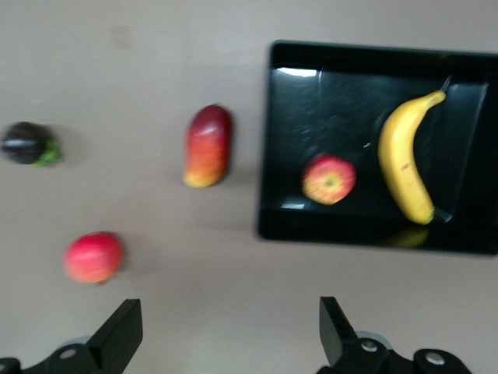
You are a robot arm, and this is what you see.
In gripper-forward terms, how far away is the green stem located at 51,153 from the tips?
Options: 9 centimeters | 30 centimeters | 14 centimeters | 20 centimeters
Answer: 30 centimeters
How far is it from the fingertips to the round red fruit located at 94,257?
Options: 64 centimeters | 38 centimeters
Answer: 38 centimeters
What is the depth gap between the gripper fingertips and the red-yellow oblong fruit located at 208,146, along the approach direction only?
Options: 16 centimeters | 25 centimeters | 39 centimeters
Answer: 25 centimeters
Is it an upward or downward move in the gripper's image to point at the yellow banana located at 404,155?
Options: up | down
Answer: up
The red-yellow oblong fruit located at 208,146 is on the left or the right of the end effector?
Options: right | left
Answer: left
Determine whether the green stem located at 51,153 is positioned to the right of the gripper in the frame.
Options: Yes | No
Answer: No
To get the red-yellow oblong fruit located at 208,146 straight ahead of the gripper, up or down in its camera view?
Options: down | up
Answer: up
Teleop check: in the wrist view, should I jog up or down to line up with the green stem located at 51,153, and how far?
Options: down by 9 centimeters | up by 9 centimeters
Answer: up by 9 centimeters
